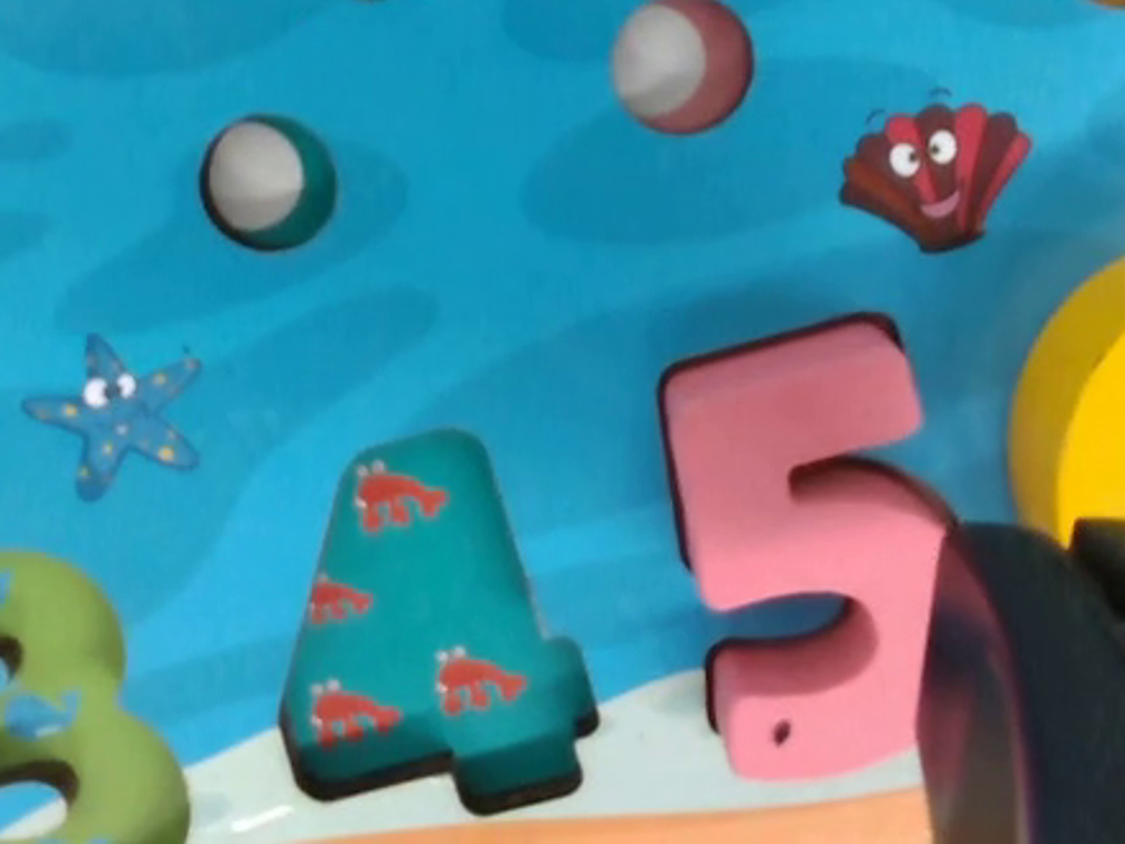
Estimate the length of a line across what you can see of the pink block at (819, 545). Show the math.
True span ≈ 4.0 cm
Edges: (783, 340), (859, 766)
Span in pixels = √((859 - 783)² + (766 - 340)²) = 433 px
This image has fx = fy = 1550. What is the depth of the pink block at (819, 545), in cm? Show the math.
Distance from the camera = focal length · true span / span in pixels = 1550 · 4.0 / 433 = 14.3 cm
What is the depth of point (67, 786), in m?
0.154
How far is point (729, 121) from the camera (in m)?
0.140
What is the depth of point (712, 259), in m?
0.142
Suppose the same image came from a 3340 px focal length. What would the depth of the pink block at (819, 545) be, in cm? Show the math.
Distance from the camera = focal length · true span / span in pixels = 3340 · 4.0 / 433 = 30.9 cm
